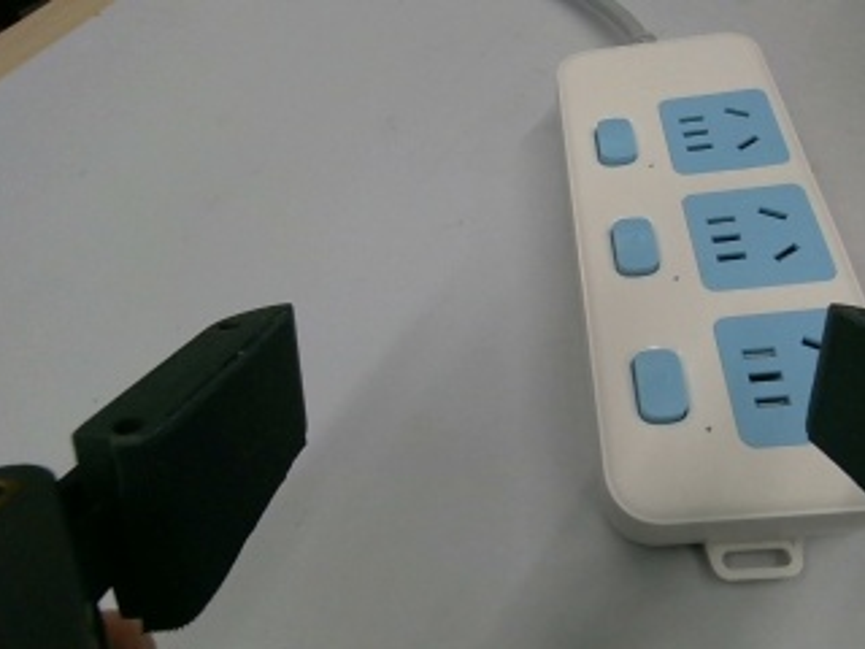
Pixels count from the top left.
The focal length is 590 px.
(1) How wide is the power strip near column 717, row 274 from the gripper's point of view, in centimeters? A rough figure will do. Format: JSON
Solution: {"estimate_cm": 7}
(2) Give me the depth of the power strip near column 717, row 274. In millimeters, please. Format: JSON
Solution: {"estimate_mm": 154}
